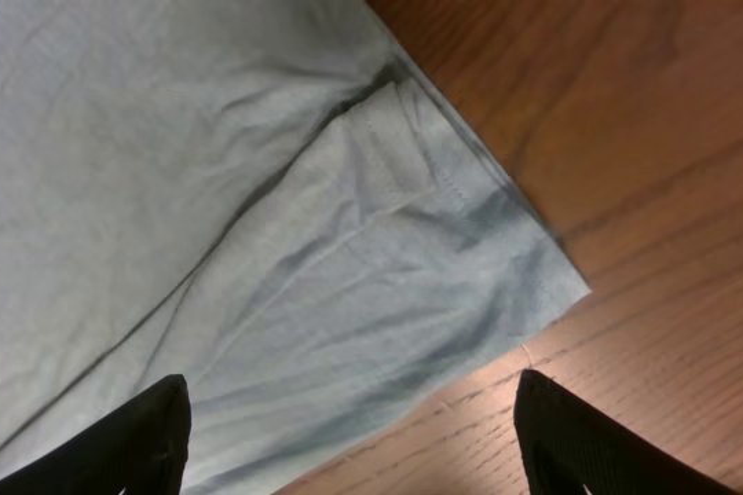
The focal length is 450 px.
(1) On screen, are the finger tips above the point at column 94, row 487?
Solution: yes
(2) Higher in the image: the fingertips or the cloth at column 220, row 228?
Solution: the cloth at column 220, row 228
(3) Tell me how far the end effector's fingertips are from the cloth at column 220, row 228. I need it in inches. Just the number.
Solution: 5.8
